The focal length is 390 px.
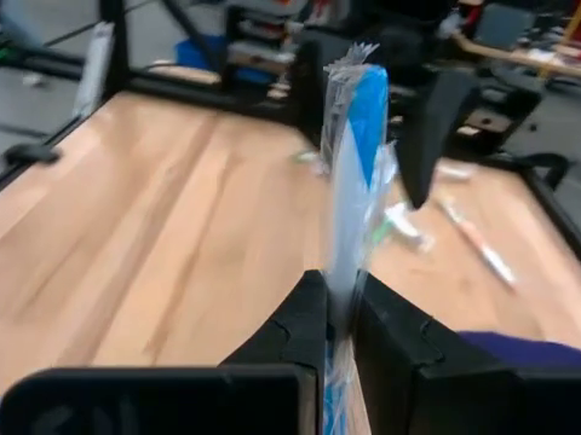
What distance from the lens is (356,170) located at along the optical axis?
0.082 m

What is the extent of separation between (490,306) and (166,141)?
47.6cm

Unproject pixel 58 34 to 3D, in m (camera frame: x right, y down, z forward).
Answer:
(-1.734, -1.372, 2.921)

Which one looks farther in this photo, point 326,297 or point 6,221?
point 6,221

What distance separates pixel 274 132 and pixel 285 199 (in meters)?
0.188

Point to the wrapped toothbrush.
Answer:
(344, 261)

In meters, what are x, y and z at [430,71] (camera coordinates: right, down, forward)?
(0.077, -0.080, 0.212)

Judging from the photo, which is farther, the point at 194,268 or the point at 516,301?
the point at 516,301

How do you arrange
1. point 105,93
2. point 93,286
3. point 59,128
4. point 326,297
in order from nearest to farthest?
point 326,297, point 93,286, point 59,128, point 105,93

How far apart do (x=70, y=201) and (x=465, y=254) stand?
1.558 feet

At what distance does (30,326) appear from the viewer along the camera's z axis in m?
0.316

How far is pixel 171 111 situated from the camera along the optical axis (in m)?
0.648

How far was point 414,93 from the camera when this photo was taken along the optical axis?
0.215m

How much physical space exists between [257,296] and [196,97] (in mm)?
426

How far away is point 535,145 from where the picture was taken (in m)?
2.986

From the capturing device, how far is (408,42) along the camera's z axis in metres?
0.211

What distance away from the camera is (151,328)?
335 mm

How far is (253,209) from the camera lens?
48.5 cm
